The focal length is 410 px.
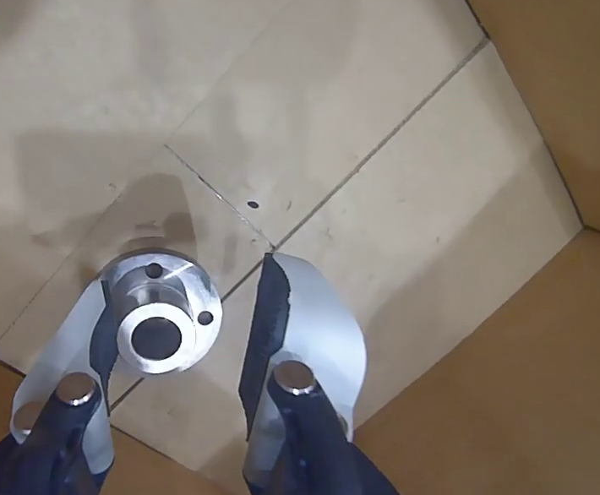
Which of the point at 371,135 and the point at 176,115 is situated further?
the point at 371,135

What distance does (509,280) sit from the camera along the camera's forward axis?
22.5cm

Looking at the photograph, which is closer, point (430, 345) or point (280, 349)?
point (280, 349)

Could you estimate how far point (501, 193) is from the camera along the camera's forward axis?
0.677 feet

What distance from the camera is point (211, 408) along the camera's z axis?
0.619 feet

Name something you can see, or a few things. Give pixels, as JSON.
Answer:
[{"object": "small metal hub", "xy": [159, 323]}]

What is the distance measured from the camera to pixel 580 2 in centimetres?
14.1

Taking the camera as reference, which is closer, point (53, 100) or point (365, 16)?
point (53, 100)

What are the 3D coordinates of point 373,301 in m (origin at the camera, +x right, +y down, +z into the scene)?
(0.033, 0.025, 0.201)

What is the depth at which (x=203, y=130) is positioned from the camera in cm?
14.7

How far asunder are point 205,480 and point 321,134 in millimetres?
178

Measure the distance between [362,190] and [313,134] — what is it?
3.2 centimetres

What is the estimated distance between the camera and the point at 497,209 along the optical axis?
0.684 ft

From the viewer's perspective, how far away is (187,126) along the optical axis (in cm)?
14.4

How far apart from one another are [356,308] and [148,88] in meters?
0.130

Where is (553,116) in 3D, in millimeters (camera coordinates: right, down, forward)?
(100, -52, 192)

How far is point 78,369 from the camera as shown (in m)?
0.084
